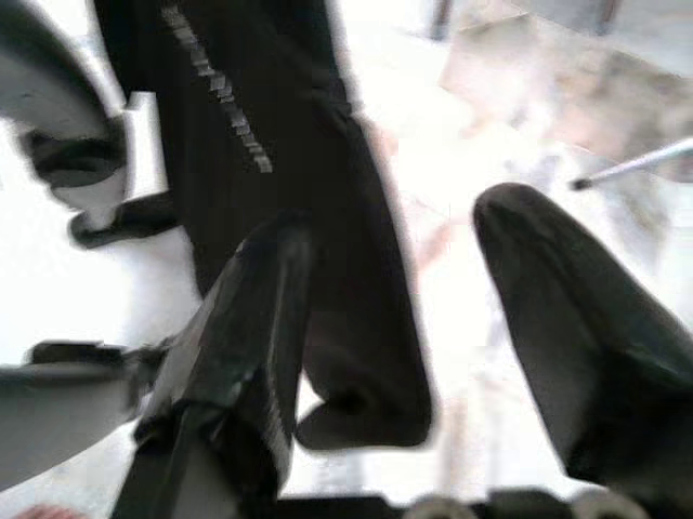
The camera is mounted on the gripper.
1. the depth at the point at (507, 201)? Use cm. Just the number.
9.1
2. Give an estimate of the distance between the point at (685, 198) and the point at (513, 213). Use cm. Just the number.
126.1
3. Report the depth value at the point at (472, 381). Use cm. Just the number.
85.7
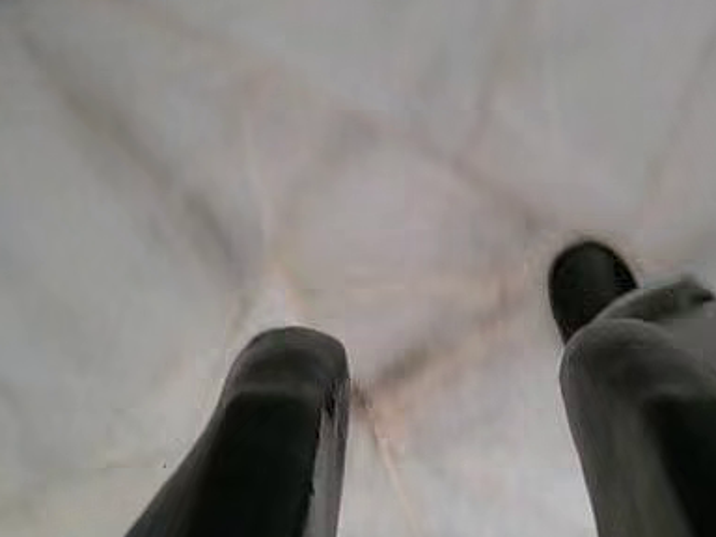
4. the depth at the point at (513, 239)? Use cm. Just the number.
61.4
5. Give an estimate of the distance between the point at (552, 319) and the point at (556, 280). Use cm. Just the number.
3.3
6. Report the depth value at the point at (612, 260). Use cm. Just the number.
59.1
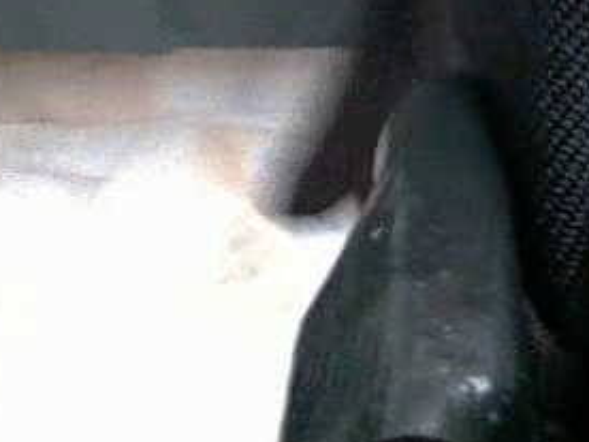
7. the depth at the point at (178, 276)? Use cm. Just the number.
95.3
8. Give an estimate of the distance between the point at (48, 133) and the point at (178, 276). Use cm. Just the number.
27.8
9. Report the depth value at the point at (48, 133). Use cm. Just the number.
109.1
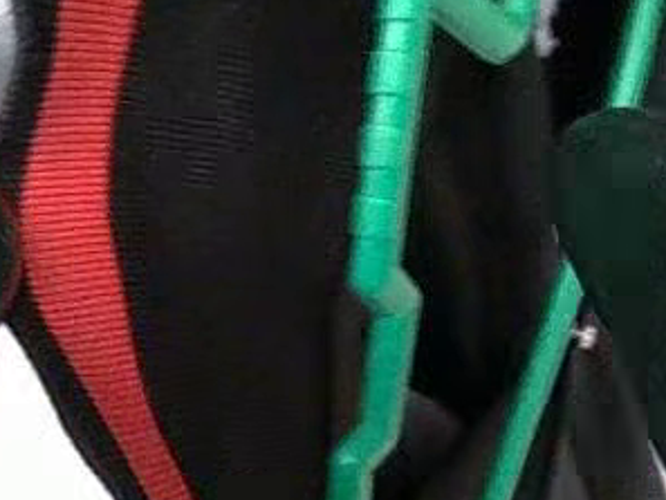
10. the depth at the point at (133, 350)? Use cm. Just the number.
10.7
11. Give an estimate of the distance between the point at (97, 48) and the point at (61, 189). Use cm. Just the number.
1.6
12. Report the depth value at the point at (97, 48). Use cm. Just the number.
10.0
